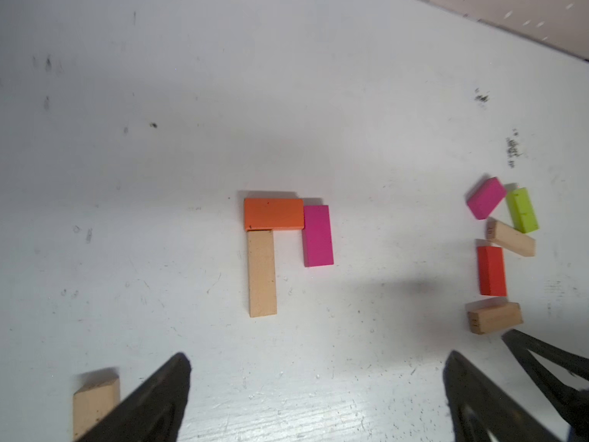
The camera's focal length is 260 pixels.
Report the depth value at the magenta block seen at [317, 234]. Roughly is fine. 11 inches
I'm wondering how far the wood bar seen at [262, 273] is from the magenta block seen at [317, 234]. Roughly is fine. 3 inches
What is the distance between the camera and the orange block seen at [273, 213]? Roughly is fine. 10 inches
